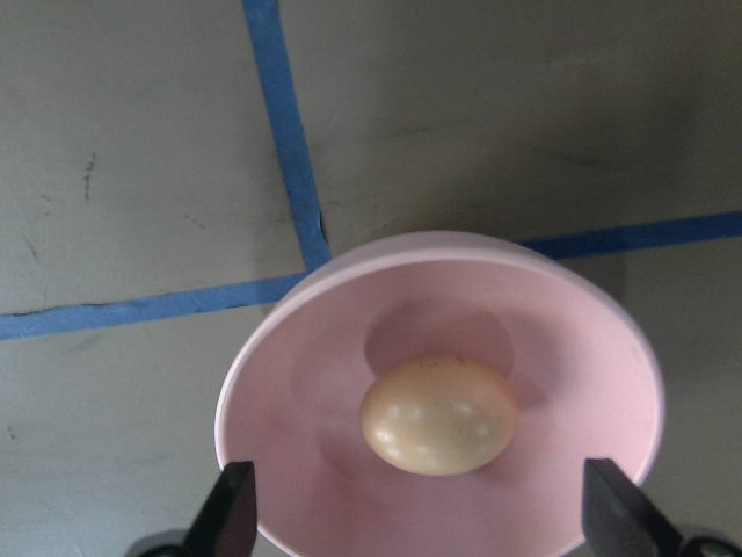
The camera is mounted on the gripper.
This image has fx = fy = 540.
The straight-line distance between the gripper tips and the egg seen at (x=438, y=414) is 2.7 cm.
